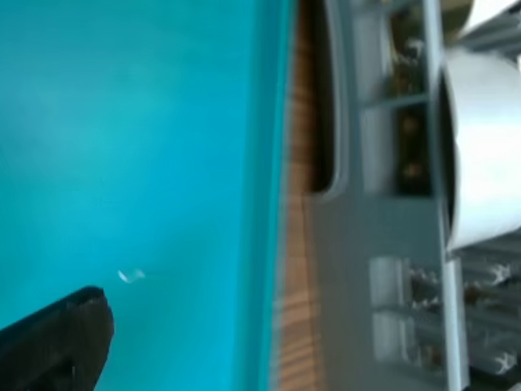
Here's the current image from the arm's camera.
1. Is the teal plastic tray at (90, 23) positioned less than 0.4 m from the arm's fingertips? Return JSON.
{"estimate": true}
